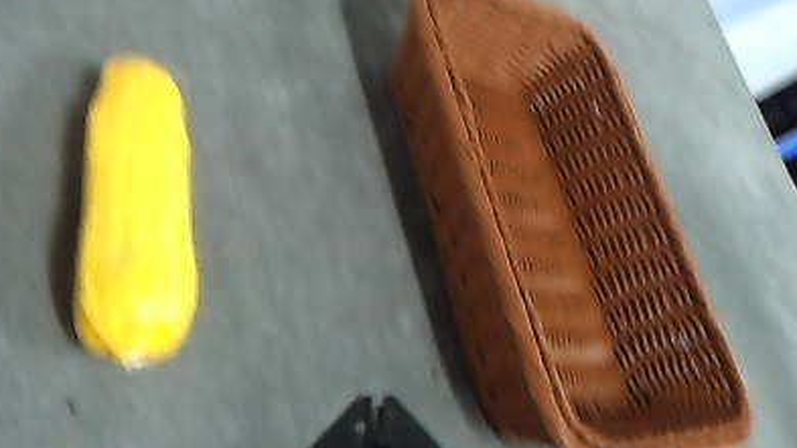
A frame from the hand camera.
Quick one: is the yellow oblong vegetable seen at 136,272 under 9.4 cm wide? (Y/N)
Y.
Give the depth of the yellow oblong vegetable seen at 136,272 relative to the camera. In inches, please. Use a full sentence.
Looking through the camera, the yellow oblong vegetable seen at 136,272 is about 12.5 in away.
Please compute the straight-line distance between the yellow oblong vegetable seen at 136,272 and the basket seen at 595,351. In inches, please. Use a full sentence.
The Euclidean distance from the yellow oblong vegetable seen at 136,272 to the basket seen at 595,351 measures 12.7 in.
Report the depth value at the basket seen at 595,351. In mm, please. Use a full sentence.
The basket seen at 595,351 has a depth from the camera of 551 mm.
